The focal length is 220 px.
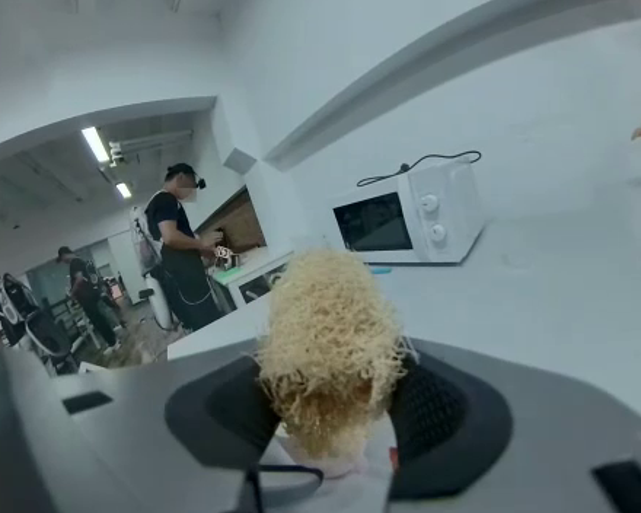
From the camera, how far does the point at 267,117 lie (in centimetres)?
131.2

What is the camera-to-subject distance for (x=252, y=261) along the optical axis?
1.580 metres

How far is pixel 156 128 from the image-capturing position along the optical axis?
2.532 m

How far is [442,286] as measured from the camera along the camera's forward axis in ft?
1.439

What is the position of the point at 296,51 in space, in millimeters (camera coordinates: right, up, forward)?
(-153, 1111, 901)

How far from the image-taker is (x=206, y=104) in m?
1.436

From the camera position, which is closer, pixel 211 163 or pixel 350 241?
pixel 350 241

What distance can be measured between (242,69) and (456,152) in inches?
65.20

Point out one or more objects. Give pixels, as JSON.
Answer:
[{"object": "straw-coloured fibre scrubber", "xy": [325, 346]}]

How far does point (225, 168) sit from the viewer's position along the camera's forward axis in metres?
2.299

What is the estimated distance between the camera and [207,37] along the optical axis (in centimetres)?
122.6

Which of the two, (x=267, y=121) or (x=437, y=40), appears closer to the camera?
(x=437, y=40)

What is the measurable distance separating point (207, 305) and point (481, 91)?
1.812 metres

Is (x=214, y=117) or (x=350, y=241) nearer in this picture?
(x=350, y=241)

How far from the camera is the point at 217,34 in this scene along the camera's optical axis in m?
1.271

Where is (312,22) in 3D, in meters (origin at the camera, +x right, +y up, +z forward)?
(-0.063, 1.162, 0.743)

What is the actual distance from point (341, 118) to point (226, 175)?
1.748 m

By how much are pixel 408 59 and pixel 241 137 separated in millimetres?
1278
